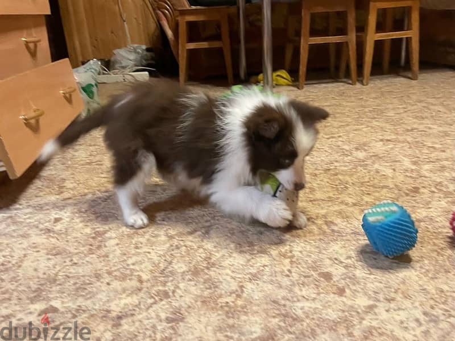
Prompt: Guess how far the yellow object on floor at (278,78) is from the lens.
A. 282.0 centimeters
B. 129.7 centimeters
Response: A.

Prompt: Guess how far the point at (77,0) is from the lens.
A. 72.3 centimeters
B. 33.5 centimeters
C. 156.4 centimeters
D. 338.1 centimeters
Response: D.

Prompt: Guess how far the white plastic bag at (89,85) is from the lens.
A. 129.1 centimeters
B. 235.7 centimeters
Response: B.

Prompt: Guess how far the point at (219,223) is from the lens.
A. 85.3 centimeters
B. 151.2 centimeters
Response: B.

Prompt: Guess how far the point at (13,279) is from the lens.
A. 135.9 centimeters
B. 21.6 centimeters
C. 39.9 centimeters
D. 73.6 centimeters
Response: A.

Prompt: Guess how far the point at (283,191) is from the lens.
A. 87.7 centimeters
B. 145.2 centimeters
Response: B.

